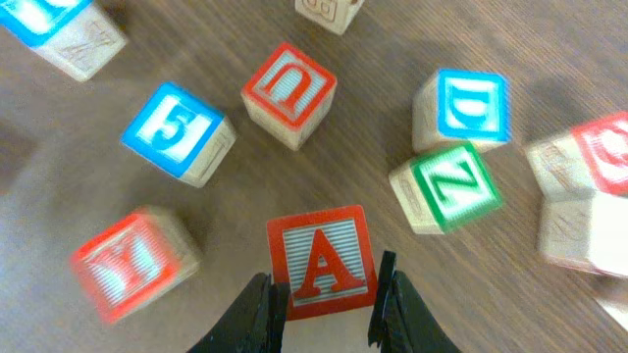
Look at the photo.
The blue-faced cube at pixel (x=461, y=99) less wide than 1.9 centimetres?

no

distance from camera to the blue-faced cube at pixel (x=461, y=99)? (in centimeters)

14

7.1 centimetres of clearance, enough for the block at pixel (x=180, y=133)?

yes

